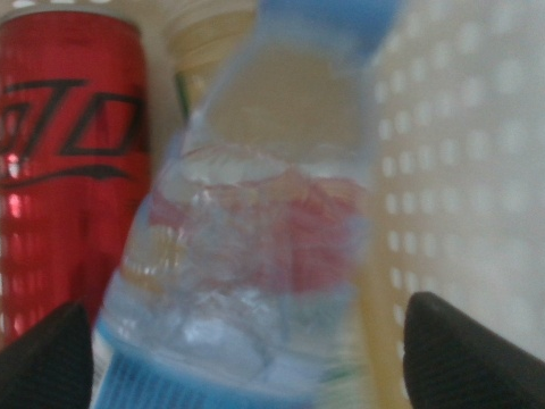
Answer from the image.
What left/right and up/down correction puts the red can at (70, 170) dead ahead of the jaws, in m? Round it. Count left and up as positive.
[+0.06, +0.01]
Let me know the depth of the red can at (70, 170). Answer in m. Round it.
0.19
